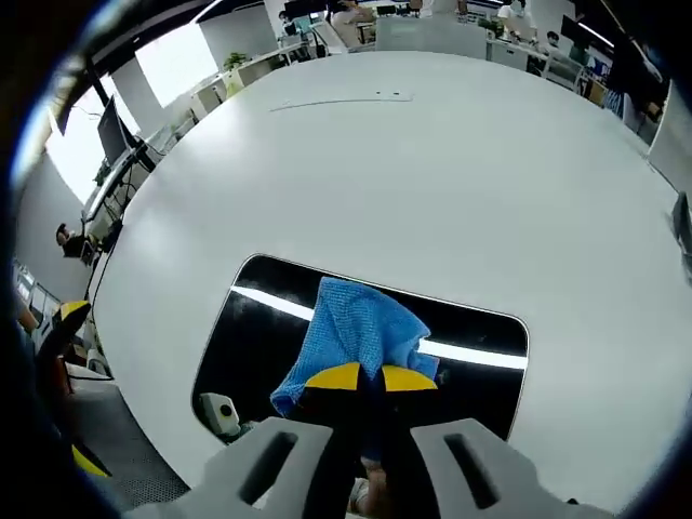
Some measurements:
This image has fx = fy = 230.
[INFO] range to the blue woven cleaning cloth near (357, 330): 112mm
[INFO] the smooth white table near (433, 162) camera distance: 216mm
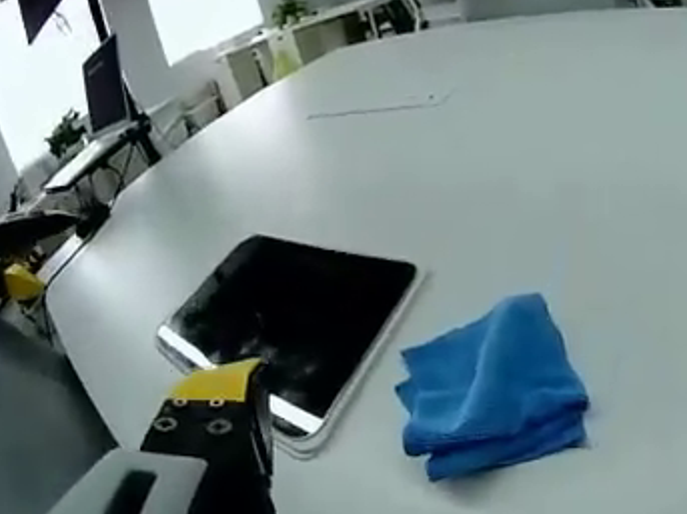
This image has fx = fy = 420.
[INFO] range to the folded blue cleaning cloth near (491, 389): 191mm
[INFO] the white table near (661, 159) camera distance: 290mm
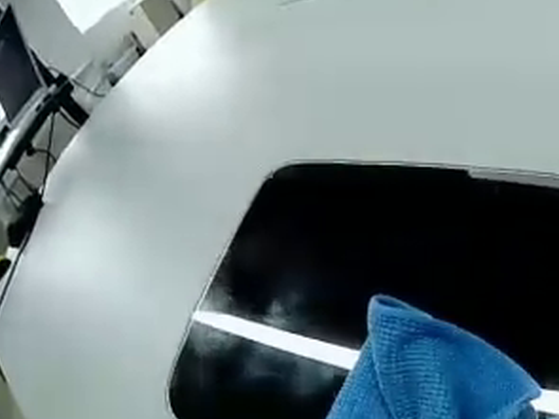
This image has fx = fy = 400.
[INFO] range to the crumpled blue microfibre cleaning cloth near (423, 393): 98mm
[INFO] the spot at pixel (209, 95) camera distance: 419mm
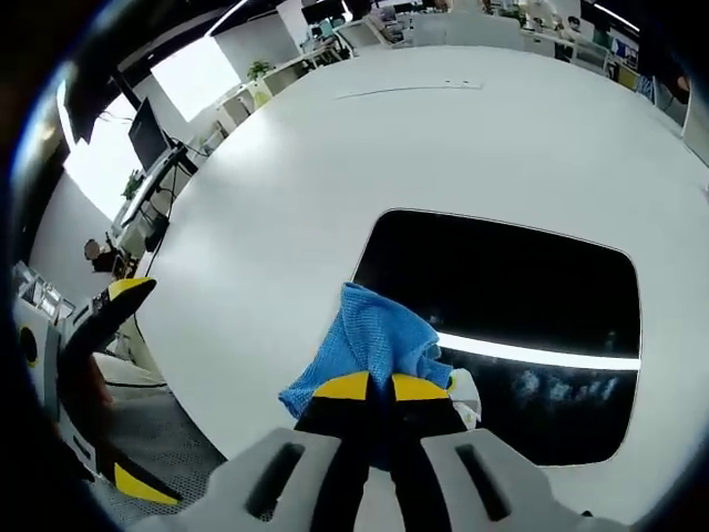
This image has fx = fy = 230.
[INFO] range to the blue cleaning cloth near (371, 346): 111mm
[INFO] the spot at pixel (284, 262) camera distance: 211mm
